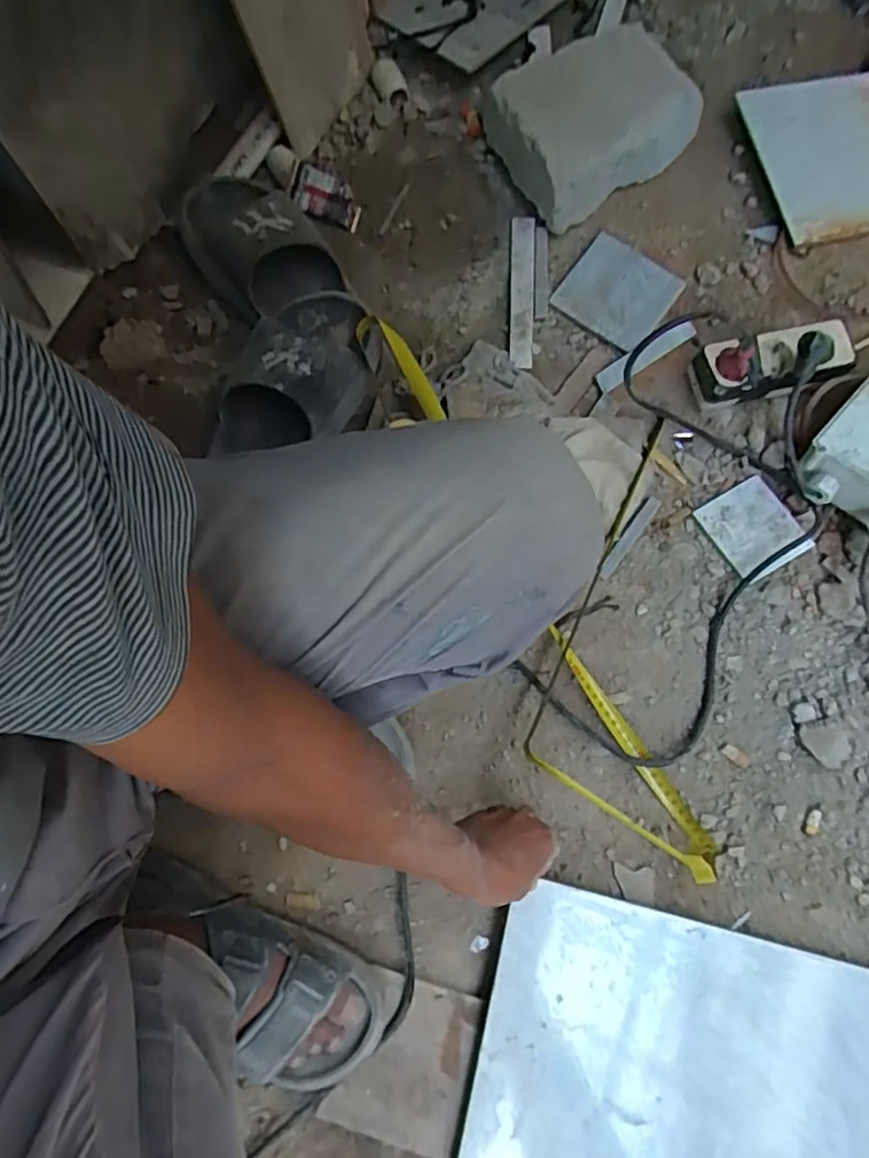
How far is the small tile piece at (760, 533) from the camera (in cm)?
65.3
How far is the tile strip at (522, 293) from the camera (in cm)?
72.6
